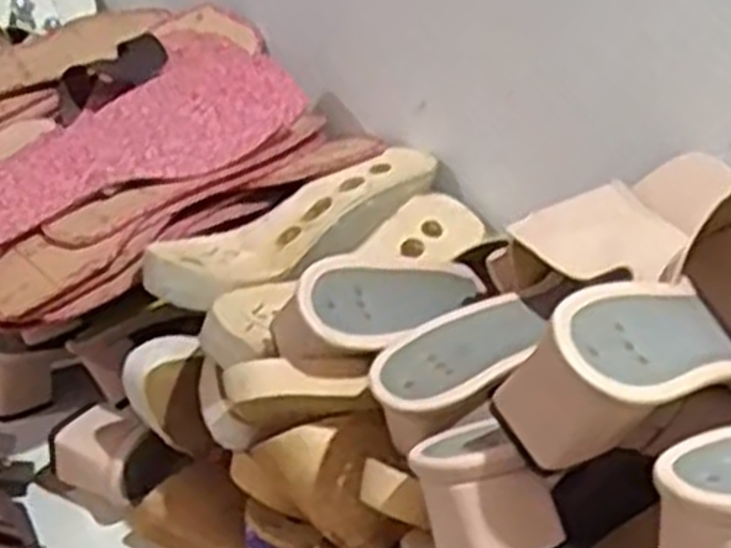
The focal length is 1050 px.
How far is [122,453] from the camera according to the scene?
709 mm

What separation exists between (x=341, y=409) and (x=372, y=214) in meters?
0.180

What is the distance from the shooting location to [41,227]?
71.3cm

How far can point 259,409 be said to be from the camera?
59.6 cm

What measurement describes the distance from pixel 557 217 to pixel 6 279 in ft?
1.179

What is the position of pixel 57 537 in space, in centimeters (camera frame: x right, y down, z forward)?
(-21.7, 18.5, 71.1)

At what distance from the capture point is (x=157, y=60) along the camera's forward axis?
0.821 m

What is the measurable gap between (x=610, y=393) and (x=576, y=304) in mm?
41

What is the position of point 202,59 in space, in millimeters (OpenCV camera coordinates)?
(-130, -167, 846)

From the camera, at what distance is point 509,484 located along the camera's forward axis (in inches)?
17.99

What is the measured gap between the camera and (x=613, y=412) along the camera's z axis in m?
0.420

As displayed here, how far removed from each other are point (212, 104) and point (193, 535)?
309 mm

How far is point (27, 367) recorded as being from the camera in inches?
30.99

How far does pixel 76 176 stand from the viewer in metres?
0.734

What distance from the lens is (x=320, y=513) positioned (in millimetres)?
586

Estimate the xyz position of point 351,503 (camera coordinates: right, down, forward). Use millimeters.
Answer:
(-8, 131, 587)
